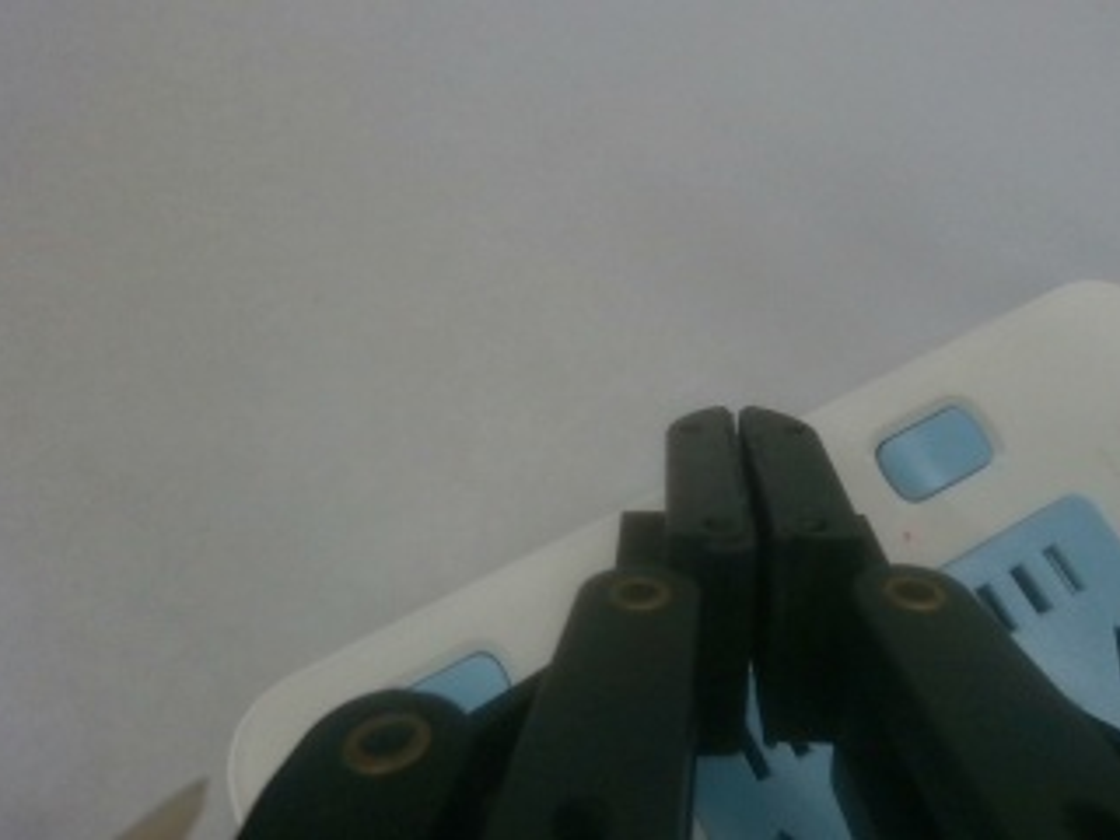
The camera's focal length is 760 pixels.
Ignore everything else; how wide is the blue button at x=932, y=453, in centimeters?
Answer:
1.1 cm
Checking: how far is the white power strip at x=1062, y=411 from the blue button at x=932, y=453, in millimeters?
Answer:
24 mm
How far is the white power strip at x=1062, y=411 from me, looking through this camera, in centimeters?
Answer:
12.5 cm
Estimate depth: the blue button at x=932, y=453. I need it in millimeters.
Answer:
123 mm
